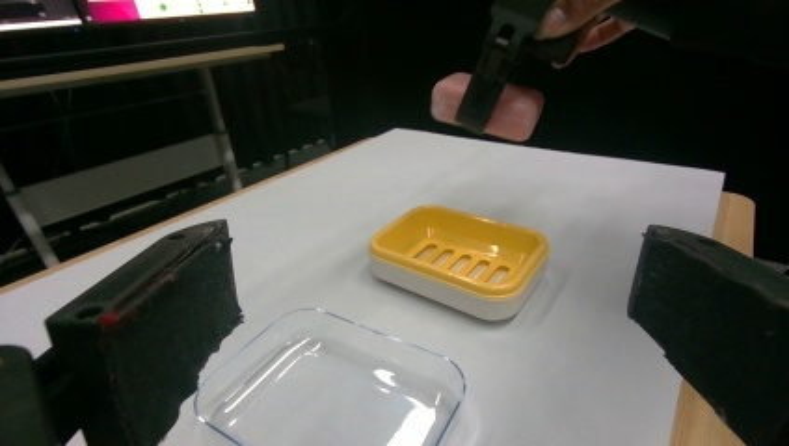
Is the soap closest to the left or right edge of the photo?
right
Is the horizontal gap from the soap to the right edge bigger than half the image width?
no
